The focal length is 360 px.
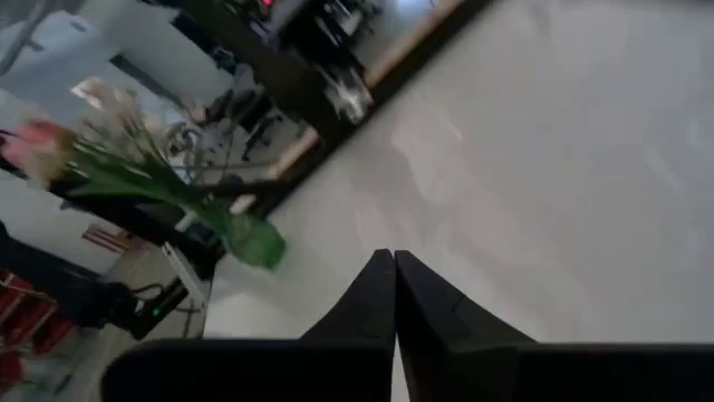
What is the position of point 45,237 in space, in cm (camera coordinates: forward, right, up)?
(438.5, -385.6, -42.6)

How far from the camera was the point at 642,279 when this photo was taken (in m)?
0.223

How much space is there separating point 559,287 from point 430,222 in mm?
147

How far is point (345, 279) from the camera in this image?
0.422 metres

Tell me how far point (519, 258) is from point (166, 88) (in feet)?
17.555

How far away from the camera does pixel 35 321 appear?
3.742 meters

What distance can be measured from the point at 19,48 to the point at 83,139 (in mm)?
5239

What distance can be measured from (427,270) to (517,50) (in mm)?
440

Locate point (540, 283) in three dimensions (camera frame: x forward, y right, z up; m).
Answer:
(0.266, 0.133, -0.059)

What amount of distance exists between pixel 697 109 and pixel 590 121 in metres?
0.069

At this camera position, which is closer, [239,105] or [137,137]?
[137,137]

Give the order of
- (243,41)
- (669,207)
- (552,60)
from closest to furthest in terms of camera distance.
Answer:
(669,207), (552,60), (243,41)

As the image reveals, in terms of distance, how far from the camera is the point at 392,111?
22.59 inches

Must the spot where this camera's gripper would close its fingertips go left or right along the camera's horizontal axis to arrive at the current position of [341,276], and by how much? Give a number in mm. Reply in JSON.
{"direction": "left", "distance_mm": 32}

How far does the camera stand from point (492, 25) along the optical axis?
1.672 feet

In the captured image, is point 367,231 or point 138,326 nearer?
point 367,231

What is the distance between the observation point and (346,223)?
48.5cm

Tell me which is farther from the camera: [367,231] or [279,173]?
[279,173]

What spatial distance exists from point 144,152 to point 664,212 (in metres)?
0.482

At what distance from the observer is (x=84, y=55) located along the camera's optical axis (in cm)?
423.5

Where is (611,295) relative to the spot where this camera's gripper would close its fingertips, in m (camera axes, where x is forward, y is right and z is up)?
(0.121, 0.151, -0.041)

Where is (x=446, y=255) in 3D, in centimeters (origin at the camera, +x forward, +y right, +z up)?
(34.0, 8.1, -4.9)

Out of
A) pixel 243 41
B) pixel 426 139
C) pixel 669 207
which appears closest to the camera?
pixel 669 207

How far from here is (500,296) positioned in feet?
0.920

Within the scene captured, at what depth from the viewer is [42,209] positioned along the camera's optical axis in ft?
14.117

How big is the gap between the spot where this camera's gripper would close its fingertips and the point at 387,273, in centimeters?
2.3

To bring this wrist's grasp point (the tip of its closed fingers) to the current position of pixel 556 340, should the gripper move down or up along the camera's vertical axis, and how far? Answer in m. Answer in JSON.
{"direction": "down", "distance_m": 0.072}
